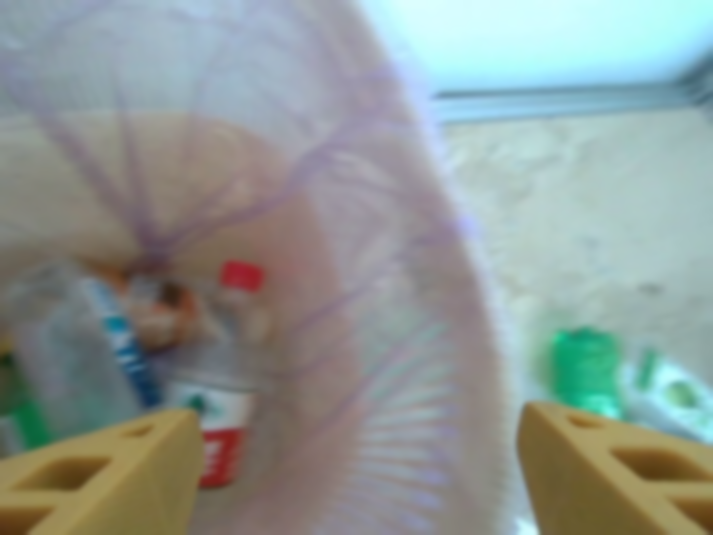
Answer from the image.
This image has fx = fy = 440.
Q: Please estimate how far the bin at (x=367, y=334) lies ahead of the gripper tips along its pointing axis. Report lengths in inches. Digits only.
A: 3.0
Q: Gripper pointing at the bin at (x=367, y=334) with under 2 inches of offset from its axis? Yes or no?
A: Yes
